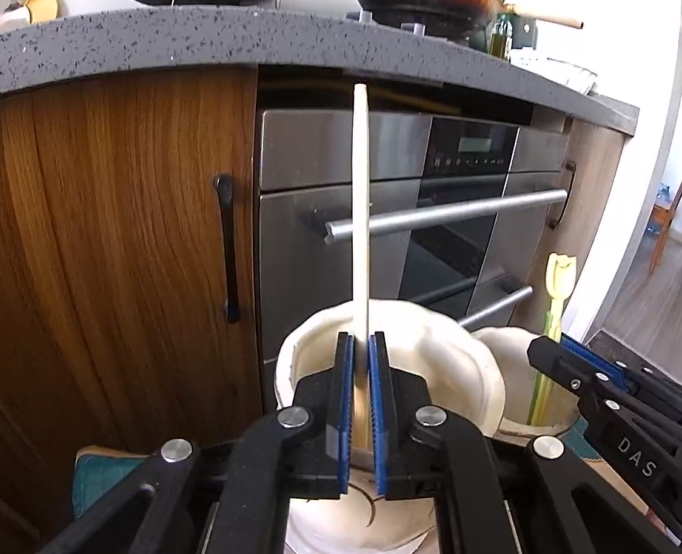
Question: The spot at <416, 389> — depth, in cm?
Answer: Measured from the camera, the spot at <416, 389> is 9.5 cm away.

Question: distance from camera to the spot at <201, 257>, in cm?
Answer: The spot at <201, 257> appears at a camera distance of 32.5 cm.

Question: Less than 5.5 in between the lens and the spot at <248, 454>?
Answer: yes

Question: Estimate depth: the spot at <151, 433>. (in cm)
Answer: The distance from the camera to the spot at <151, 433> is 39.3 cm.

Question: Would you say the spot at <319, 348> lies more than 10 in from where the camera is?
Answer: no

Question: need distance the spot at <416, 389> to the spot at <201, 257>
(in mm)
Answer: The estimated distance from the spot at <201, 257> to the spot at <416, 389> is 277 mm.

